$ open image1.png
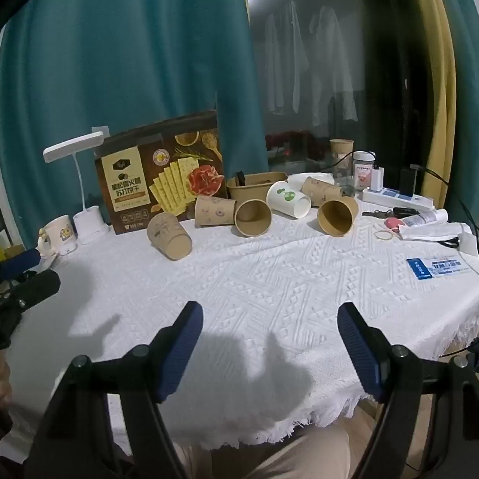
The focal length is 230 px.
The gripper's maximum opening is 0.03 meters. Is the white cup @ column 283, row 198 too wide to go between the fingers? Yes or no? Yes
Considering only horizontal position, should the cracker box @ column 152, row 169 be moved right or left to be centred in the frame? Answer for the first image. right
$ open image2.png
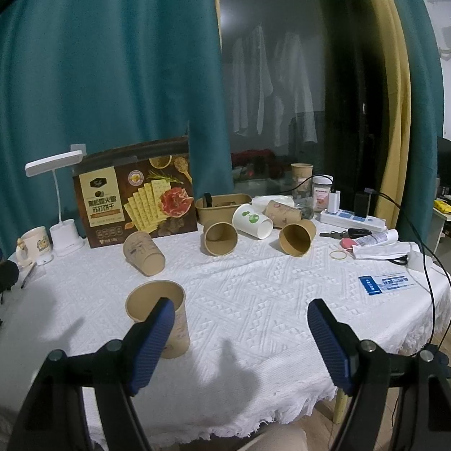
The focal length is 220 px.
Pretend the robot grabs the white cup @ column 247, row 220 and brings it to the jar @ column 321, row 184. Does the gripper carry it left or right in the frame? right
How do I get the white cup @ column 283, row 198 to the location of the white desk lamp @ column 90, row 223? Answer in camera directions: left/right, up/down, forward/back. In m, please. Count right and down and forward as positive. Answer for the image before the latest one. (-0.551, +0.040, +0.024)
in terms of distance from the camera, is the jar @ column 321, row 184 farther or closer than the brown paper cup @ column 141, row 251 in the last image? farther
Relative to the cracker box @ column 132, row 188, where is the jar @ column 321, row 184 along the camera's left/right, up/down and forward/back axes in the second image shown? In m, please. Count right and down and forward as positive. (+0.527, -0.038, +0.124)
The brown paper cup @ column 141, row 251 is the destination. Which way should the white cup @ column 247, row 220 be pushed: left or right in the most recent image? left
